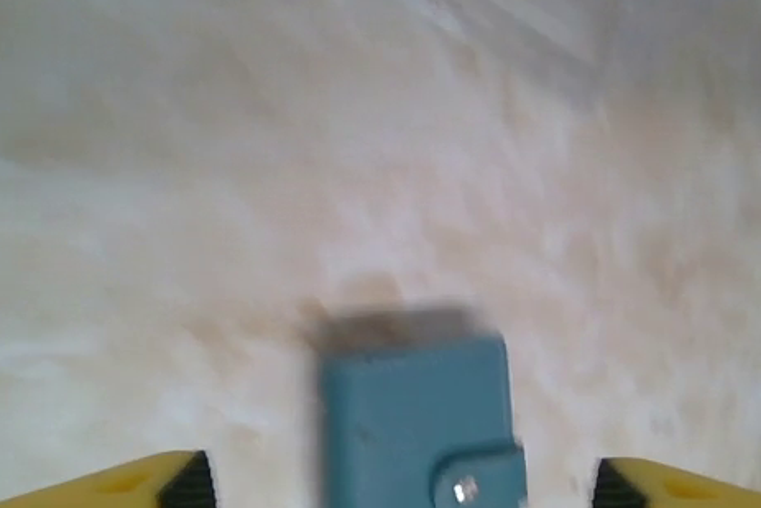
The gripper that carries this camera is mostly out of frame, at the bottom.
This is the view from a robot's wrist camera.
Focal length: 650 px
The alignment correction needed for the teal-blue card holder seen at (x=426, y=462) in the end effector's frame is 8 mm right and 92 mm down.
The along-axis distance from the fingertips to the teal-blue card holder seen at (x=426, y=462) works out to 99 mm.
